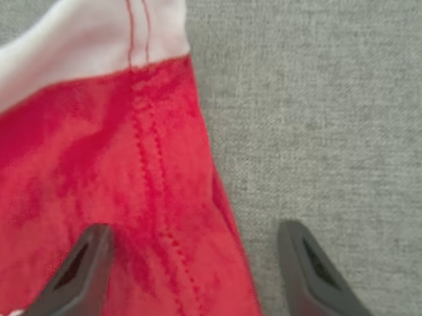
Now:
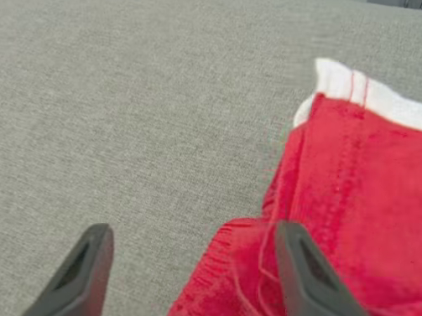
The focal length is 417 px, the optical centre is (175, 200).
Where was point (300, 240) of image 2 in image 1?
on the gripper
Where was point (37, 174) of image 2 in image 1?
out of view
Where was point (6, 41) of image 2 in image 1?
out of view
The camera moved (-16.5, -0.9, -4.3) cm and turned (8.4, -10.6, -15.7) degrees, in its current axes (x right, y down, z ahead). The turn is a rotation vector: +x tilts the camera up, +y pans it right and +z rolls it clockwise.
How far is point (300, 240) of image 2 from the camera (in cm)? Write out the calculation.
Match in image 1: it moves with the camera, so can't triangulate
Depth by eye ~ 9.7 cm
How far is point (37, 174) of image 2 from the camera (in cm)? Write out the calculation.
Match in image 1: out of view, so can't triangulate
Depth by eye ~ 22.6 cm
